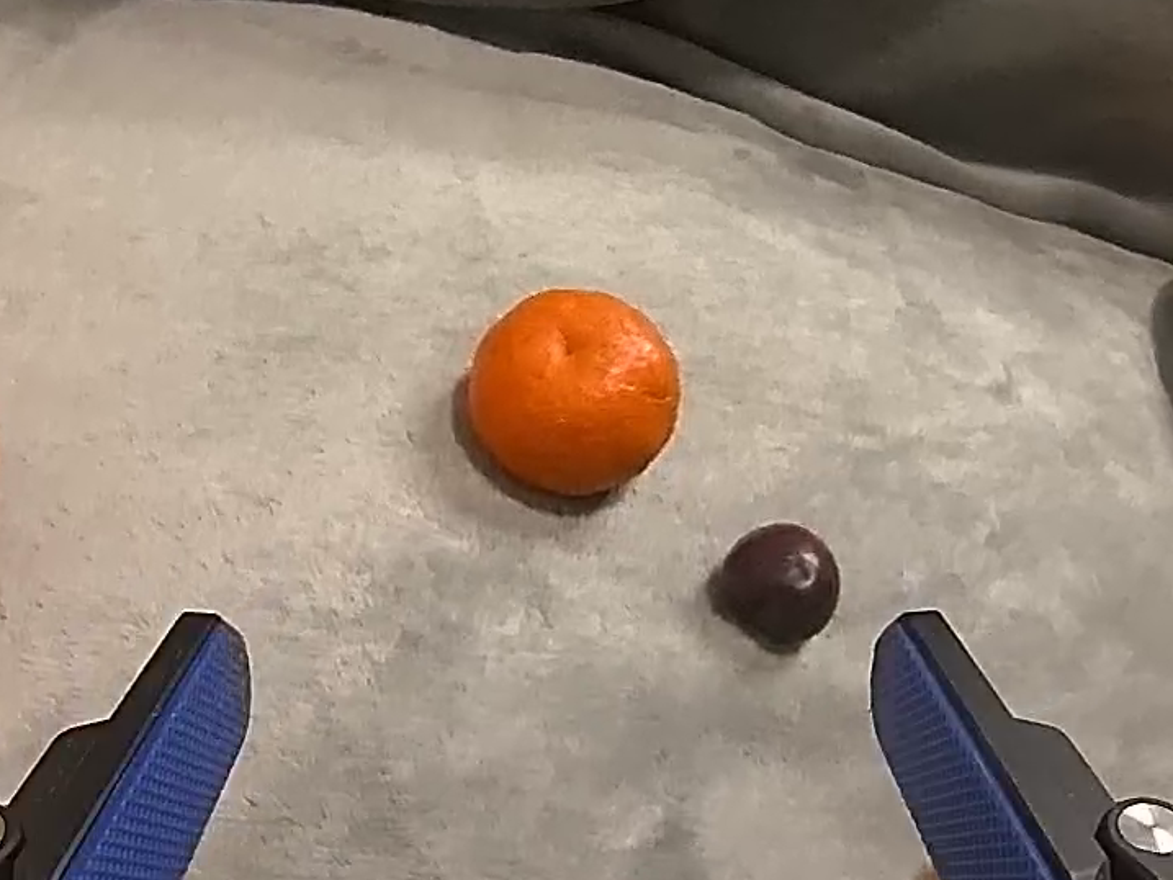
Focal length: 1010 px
- Sweeping upward from the bottom border of the picture, would the mandarin at (571,390) be reached after the dark plum?
- yes
- To correct an aim that landed on the mandarin at (571,390) when the dark plum was the target, which way in the image should it move, right or left?
- right
- From the camera's view, does putting your hand on the right side of the dark plum and pushing move the dark plum toward the mandarin at (571,390)?
- yes
- With y measured downward from the top of the image, whose center has the lower y number, the mandarin at (571,390) or the dark plum?
- the mandarin
